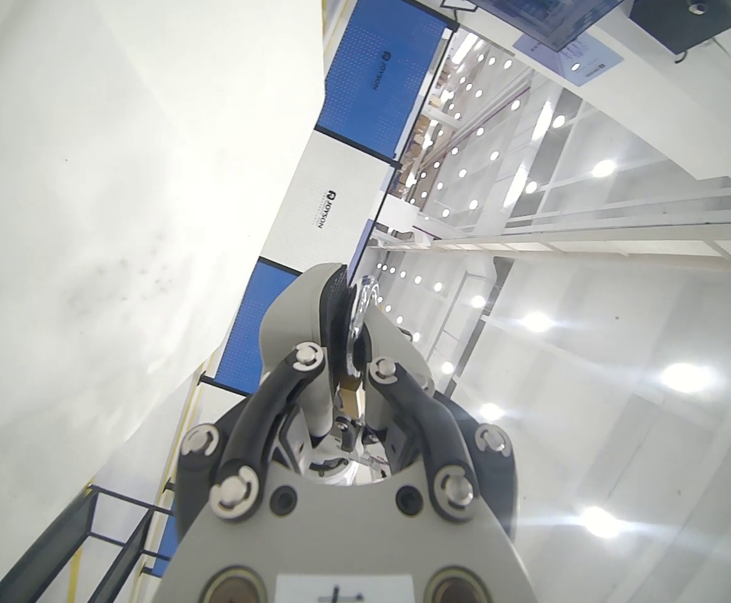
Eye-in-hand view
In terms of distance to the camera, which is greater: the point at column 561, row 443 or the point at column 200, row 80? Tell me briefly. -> My answer is the point at column 561, row 443.
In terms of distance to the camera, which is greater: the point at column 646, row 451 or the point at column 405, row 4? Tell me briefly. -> My answer is the point at column 646, row 451.
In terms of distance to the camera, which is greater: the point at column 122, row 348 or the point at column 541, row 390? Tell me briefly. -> My answer is the point at column 541, row 390.
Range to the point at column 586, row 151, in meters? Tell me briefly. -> Around 6.83 m.
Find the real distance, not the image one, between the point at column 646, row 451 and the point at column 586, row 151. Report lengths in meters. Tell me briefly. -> They're about 6.46 m apart.
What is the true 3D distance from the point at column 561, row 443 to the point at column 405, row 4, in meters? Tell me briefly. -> Roughly 8.20 m.
